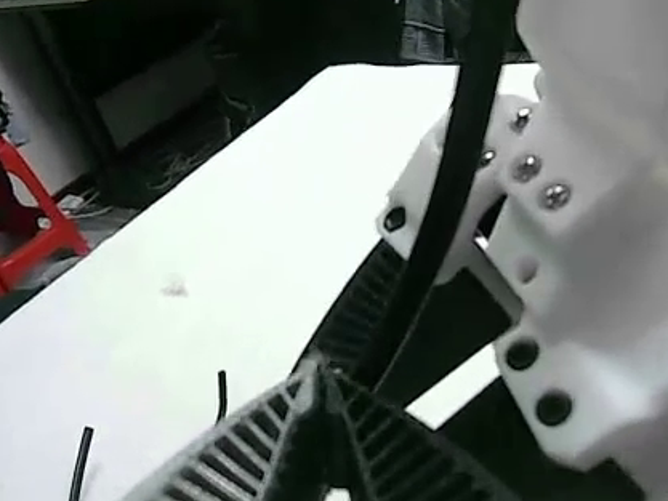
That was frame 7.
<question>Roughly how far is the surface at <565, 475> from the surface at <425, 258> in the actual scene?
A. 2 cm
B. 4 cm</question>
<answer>B. 4 cm</answer>
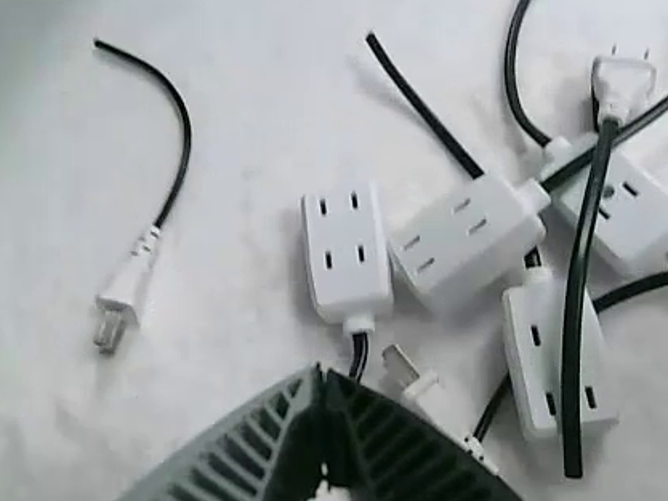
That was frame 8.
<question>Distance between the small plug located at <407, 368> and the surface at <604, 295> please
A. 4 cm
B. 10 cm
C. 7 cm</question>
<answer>C. 7 cm</answer>
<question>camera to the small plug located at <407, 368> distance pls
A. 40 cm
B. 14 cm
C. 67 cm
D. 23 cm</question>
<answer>D. 23 cm</answer>
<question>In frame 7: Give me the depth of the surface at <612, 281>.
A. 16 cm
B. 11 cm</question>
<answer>B. 11 cm</answer>
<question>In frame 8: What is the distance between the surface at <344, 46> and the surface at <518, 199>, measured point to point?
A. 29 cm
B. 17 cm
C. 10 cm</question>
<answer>C. 10 cm</answer>
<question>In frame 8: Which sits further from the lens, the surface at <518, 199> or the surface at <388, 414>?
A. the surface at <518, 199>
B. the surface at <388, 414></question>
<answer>A. the surface at <518, 199></answer>
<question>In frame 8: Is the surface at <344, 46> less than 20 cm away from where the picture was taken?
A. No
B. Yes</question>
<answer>A. No</answer>
